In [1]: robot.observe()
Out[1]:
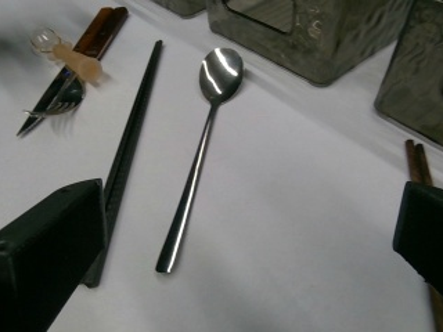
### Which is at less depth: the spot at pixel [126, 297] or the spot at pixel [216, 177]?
the spot at pixel [126, 297]

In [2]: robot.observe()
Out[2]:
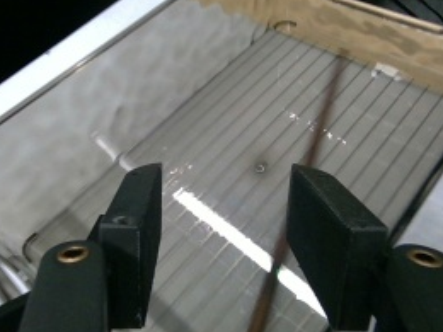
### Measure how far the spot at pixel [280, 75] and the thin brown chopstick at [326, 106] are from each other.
~40 millimetres

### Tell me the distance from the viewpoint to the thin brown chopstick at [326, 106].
~243 millimetres

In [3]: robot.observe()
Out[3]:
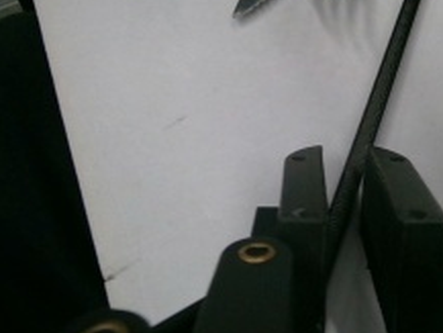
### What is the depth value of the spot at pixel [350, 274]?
~101 millimetres

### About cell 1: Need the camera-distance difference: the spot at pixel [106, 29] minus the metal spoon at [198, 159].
~124 millimetres

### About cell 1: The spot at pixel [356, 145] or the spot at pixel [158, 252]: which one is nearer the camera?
the spot at pixel [158, 252]

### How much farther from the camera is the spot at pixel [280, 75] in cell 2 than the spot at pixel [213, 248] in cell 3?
146 millimetres

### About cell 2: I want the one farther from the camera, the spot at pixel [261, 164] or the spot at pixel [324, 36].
the spot at pixel [324, 36]

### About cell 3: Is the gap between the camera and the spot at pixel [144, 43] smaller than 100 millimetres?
nope

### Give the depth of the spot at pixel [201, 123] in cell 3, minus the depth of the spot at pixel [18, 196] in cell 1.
-69 millimetres

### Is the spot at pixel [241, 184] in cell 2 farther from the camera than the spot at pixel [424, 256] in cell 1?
yep

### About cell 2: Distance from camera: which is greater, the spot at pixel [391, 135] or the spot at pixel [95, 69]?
the spot at pixel [391, 135]

